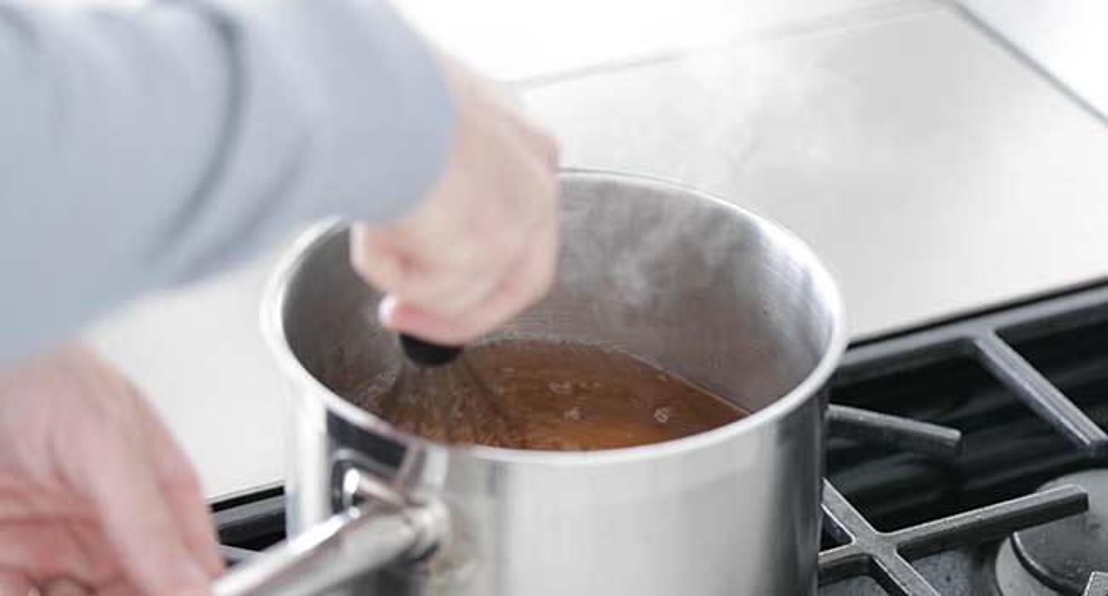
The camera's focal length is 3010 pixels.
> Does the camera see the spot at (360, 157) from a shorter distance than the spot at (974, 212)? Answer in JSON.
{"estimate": true}
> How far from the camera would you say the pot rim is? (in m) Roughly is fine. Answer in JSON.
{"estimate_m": 0.99}
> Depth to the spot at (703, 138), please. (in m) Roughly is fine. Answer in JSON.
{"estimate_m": 1.48}
